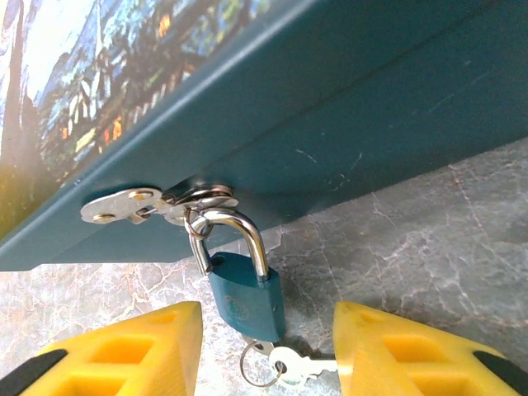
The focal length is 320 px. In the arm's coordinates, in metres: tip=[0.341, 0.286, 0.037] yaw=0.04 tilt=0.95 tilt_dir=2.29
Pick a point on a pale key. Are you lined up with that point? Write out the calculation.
Pale key: at (304, 364)
Going straight down, the gripper lands at: (270, 316)
Error right in the image: about -0.002 m
Error up in the image: about -0.017 m
Image right, in the arm's axes = (cos(yaw), sin(yaw)) = (cos(0.04), sin(0.04)) = (0.999, 0.040)
Image up, in the arm's axes = (-sin(yaw), cos(yaw)) = (-0.040, 0.999)
Move = error right * image right + error up * image up = -0.002 * (0.999, 0.040) + (-0.017) * (-0.040, 0.999) = (-0.001, -0.017) m
Goal = tip + move = (0.341, 0.286) + (-0.001, -0.017) = (0.340, 0.269) m
Length of the move = sqrt((-0.001)^2 + (-0.017)^2) = 0.017 m
Lined up (within 0.02 m)? 0.017 < 0.02, so yes
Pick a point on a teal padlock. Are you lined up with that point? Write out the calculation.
Teal padlock: at (246, 301)
Going straight down, the gripper lands at: (270, 316)
Error right in the image: about -0.005 m
Error up in the image: about 0.004 m
Image right, in the arm's axes = (cos(yaw), sin(yaw)) = (cos(0.04), sin(0.04)) = (0.999, 0.040)
Image up, in the arm's axes = (-sin(yaw), cos(yaw)) = (-0.040, 0.999)
Move = error right * image right + error up * image up = -0.005 * (0.999, 0.040) + 0.004 * (-0.040, 0.999) = (-0.005, 0.004) m
Goal = tip + move = (0.341, 0.286) + (-0.005, 0.004) = (0.336, 0.290) m
Length of the move = sqrt((-0.005)^2 + 0.004^2) = 0.006 m
Lined up (within 0.02 m)? 0.006 < 0.02, so yes
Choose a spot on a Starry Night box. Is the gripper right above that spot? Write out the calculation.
Starry Night box: at (346, 107)
Going straight down, the gripper lands at: (270, 316)
Error right in the image: about 0.043 m
Error up in the image: about 0.039 m
Image right, in the arm's axes = (cos(yaw), sin(yaw)) = (cos(0.04), sin(0.04)) = (0.999, 0.040)
Image up, in the arm's axes = (-sin(yaw), cos(yaw)) = (-0.040, 0.999)
Move = error right * image right + error up * image up = 0.043 * (0.999, 0.040) + 0.039 * (-0.040, 0.999) = (0.041, 0.041) m
Goal = tip + move = (0.341, 0.286) + (0.041, 0.041) = (0.382, 0.327) m
Length of the move = sqrt(0.041^2 + 0.041^2) = 0.058 m
Lined up (within 0.02 m)? 0.058 >= 0.02, so no
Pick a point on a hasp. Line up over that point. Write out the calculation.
Hasp: at (124, 207)
Going straight down, the gripper lands at: (270, 316)
Error right in the image: about -0.001 m
Error up in the image: about 0.025 m
Image right, in the arm's axes = (cos(yaw), sin(yaw)) = (cos(0.04), sin(0.04)) = (0.999, 0.040)
Image up, in the arm's axes = (-sin(yaw), cos(yaw)) = (-0.040, 0.999)
Move = error right * image right + error up * image up = -0.001 * (0.999, 0.040) + 0.025 * (-0.040, 0.999) = (-0.002, 0.025) m
Goal = tip + move = (0.341, 0.286) + (-0.002, 0.025) = (0.339, 0.311) m
Length of the move = sqrt((-0.002)^2 + 0.025^2) = 0.025 m
Lined up to begin with (within 0.02 m)? 0.025 >= 0.02, so no
